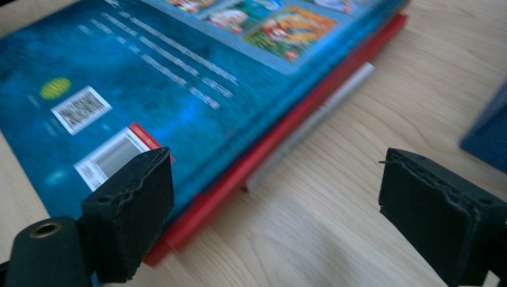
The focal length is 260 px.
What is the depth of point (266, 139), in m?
0.137
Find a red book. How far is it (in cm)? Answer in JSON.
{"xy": [299, 123], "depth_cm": 15.7}
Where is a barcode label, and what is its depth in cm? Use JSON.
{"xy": [110, 157], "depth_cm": 12.8}
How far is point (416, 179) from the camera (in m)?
0.073
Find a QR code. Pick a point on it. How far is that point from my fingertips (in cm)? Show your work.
Where the fingertips would meet: at (273, 158), depth: about 11.2 cm
QR code: at (81, 109), depth: about 14.8 cm
Forward = object depth - fingertip depth = 14.8 - 11.2 = 3.6 cm
Right of the fingertips: about -10.7 cm
Down from the fingertips: about -2.6 cm
Straight-line distance = sqrt(forward^2 + right^2 + down^2) = sqrt(3.6^2 + (-10.7)^2 + (-2.6)^2) = 11.6 cm
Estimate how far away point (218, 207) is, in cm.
12.9
